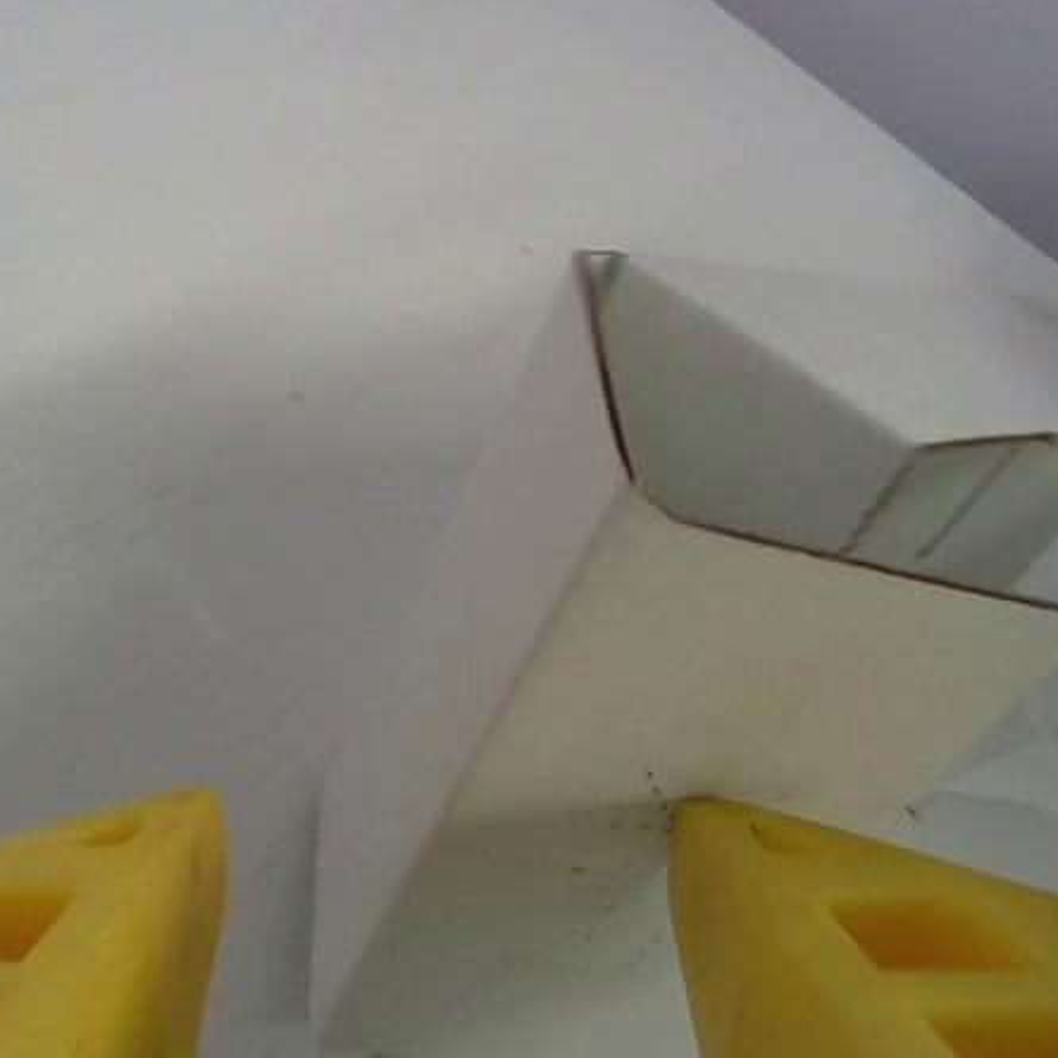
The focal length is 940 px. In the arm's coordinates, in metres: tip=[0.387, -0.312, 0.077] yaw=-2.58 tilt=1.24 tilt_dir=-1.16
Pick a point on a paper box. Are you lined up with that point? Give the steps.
Paper box: pixel (611, 654)
Where the gripper would land if lowered straight down: (451, 832)
Gap right in the picture ≈ 0.000 m
Gap up in the picture ≈ 0.002 m
Picture right, in the arm's axes = (cos(yaw), sin(yaw)) = (cos(-2.58), sin(-2.58)) = (-0.846, -0.533)
Picture up, in the arm's axes = (-sin(yaw), cos(yaw)) = (0.533, -0.846)
Move = gap right · picture right + gap up · picture up = 0.000 · (-0.846, -0.533) + 0.002 · (0.533, -0.846) = (0.001, -0.002) m
Goal = tip + move = (0.387, -0.312) + (0.001, -0.002) = (0.388, -0.314) m
Distance to move = √(0.001² + (-0.002)²) = 0.002 m
Lined up (within 0.02 m)? 0.002 < 0.02, so yes
